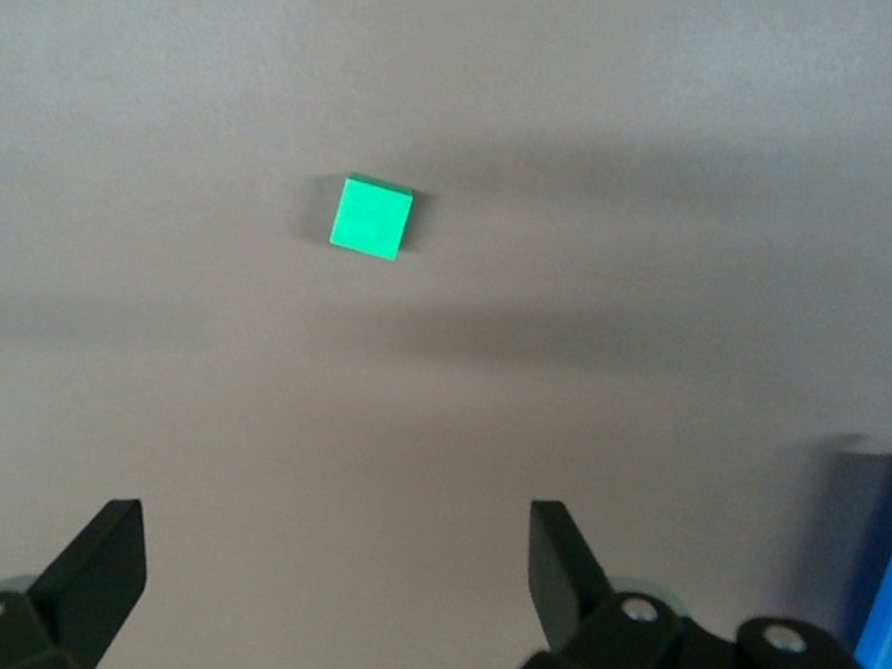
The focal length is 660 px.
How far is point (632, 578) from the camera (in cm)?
42.7
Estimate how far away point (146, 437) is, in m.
0.415
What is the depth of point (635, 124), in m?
0.352
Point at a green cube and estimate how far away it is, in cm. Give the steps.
Pixel: (371, 215)
Endpoints: (362, 251), (381, 182)
Size in the image = sqrt((381 - 362)^2 + (251 - 182)^2) = 72 px
Real size ≈ 3.8 cm
Distance = focal length * real size / size in the image = 660 * 3.8 / 72 = 34.8 cm
